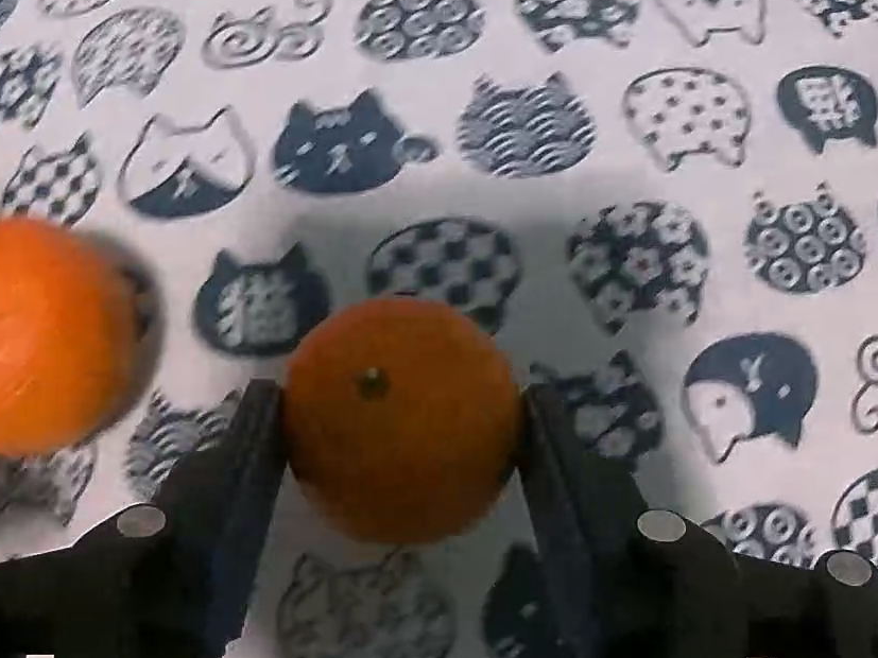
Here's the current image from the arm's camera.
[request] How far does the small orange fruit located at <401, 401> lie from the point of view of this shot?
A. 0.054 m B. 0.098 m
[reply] B
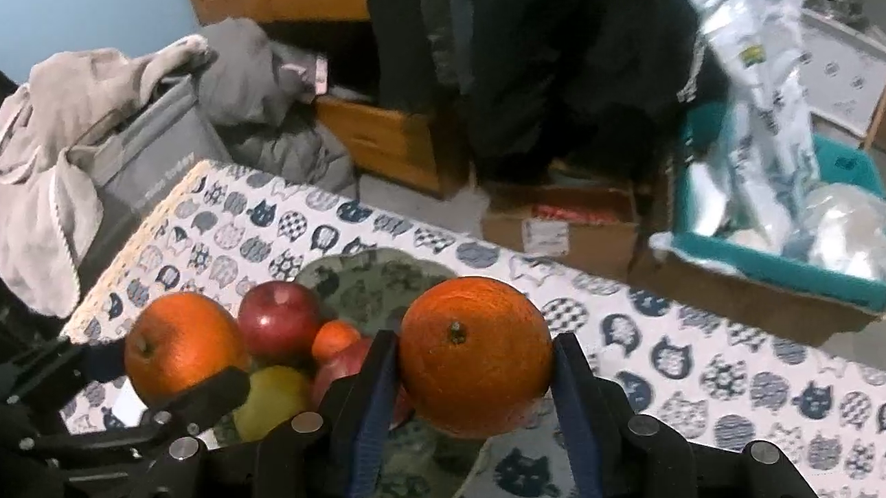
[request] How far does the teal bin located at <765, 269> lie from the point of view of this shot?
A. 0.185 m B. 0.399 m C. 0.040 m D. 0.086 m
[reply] B
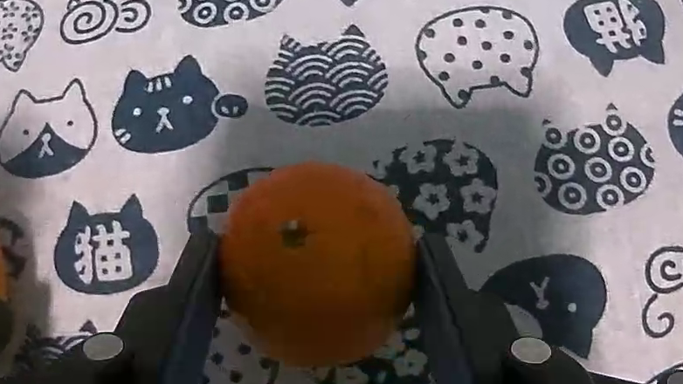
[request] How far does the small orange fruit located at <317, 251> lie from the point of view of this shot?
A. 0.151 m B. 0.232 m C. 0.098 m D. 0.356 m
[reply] C
